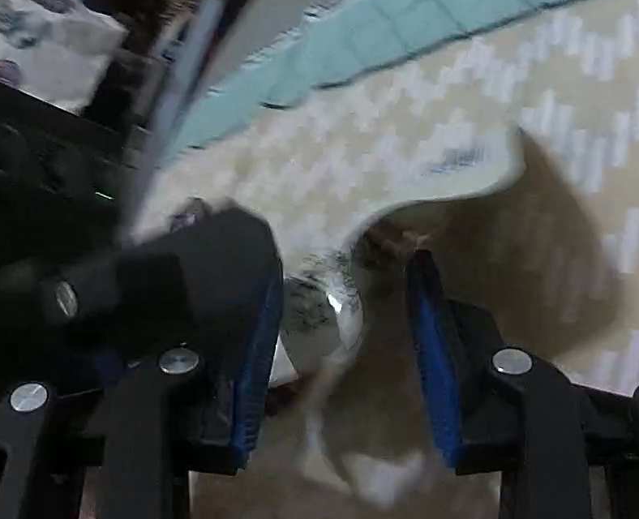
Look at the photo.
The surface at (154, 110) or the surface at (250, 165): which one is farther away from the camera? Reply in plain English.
It would be the surface at (154, 110).
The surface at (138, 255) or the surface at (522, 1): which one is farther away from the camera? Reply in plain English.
It would be the surface at (522, 1).
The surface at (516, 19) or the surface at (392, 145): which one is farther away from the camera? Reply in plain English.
It would be the surface at (392, 145).
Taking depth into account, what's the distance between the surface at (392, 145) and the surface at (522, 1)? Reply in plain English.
Looks like 3.1 inches.
